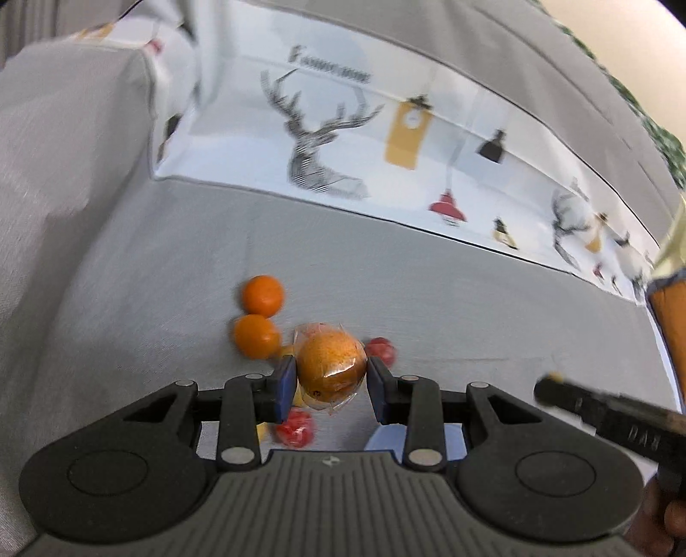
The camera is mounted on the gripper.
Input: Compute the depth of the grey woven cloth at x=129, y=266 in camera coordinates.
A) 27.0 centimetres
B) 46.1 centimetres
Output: A) 27.0 centimetres
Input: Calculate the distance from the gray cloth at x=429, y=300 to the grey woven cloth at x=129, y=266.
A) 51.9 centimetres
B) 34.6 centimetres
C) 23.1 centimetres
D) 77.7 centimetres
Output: B) 34.6 centimetres
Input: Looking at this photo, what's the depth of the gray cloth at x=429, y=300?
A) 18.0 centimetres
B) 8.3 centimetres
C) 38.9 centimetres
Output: C) 38.9 centimetres
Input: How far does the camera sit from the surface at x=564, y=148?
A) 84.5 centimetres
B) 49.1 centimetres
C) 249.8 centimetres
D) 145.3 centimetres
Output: B) 49.1 centimetres
